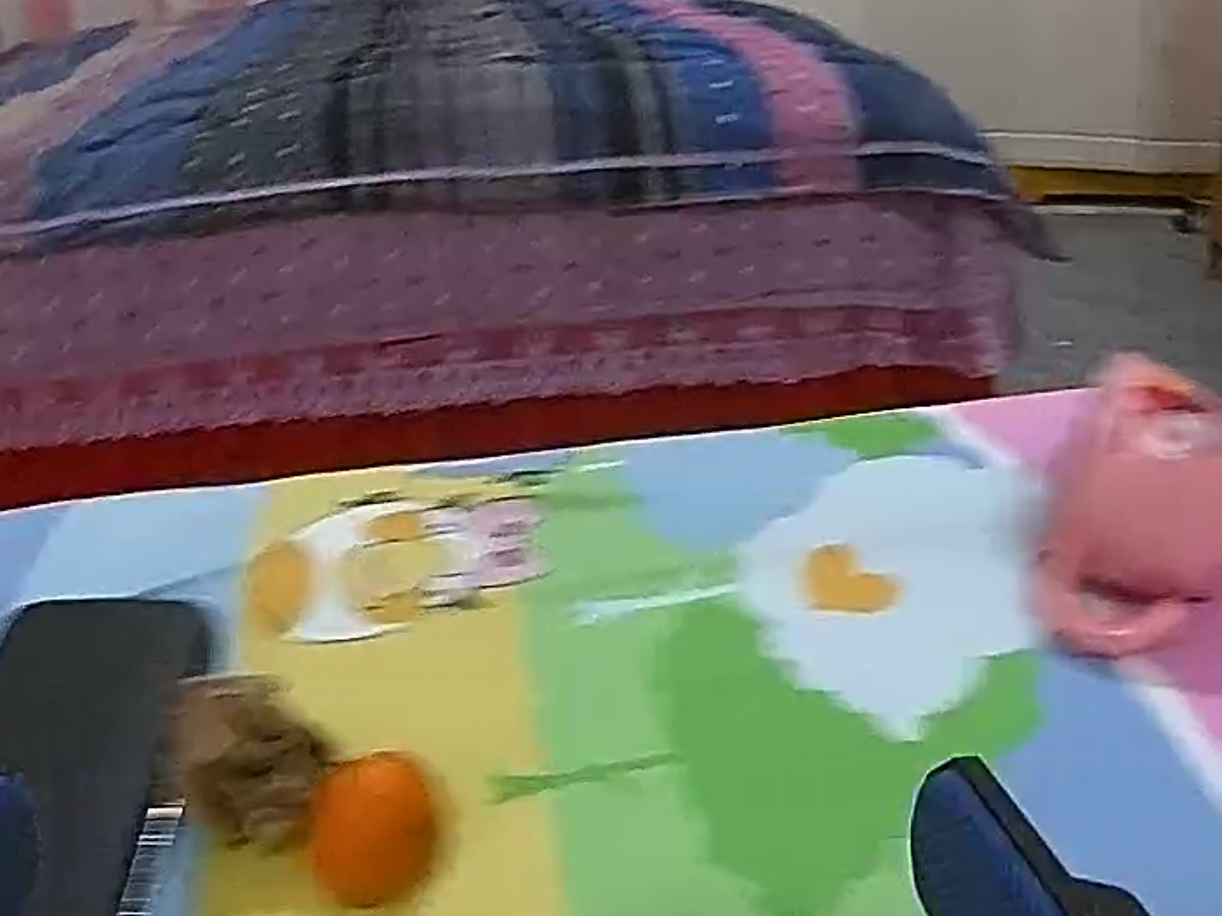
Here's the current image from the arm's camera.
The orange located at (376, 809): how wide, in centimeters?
~3.3 centimeters.
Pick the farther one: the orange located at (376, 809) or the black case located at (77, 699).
The black case.
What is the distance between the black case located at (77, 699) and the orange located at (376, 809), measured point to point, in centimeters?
~11.0 centimeters.
